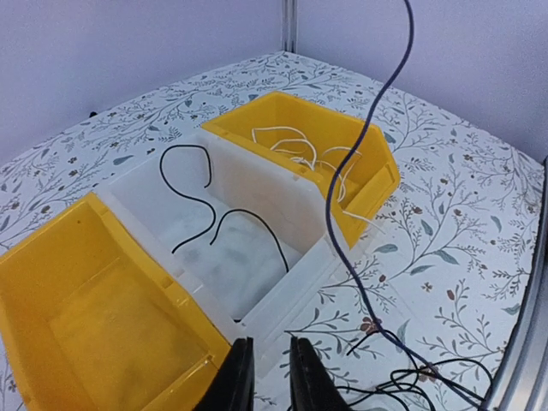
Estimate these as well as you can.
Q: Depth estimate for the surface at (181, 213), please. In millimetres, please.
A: 300 mm
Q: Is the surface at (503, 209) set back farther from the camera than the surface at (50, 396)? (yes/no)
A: Yes
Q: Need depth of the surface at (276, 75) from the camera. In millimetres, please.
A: 588 mm
